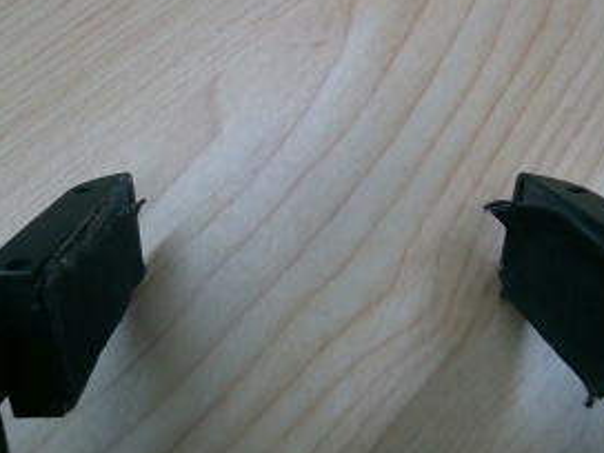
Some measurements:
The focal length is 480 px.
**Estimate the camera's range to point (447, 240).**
4 in.

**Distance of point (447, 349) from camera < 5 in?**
Yes.

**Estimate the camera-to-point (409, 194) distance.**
4 in.

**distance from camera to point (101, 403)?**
4 in.

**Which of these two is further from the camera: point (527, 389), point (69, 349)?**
Point (527, 389).

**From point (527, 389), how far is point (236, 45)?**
4 in.

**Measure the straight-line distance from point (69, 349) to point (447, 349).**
3 in.

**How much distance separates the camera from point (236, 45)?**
5 in.

